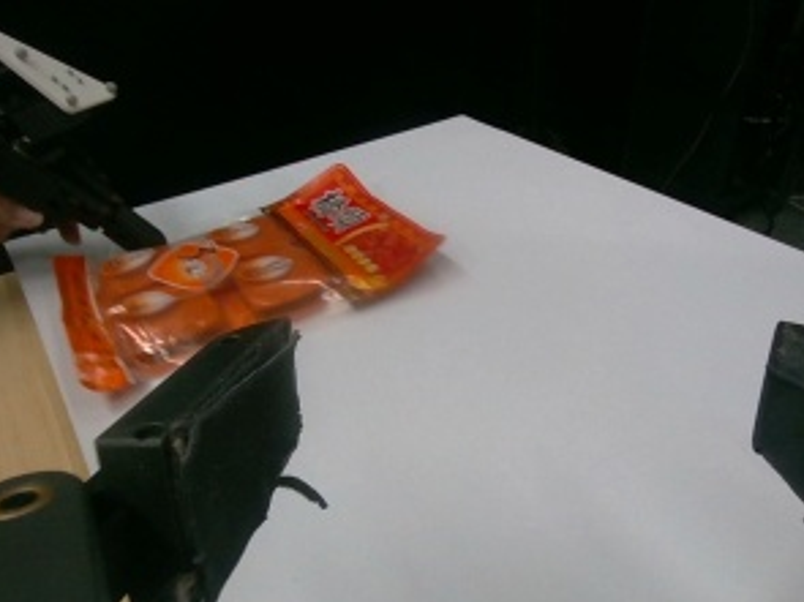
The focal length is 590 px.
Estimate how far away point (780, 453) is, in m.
0.09
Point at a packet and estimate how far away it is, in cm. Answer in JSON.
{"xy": [325, 249], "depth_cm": 45.8}
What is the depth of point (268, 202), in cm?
56.0
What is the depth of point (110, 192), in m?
0.44
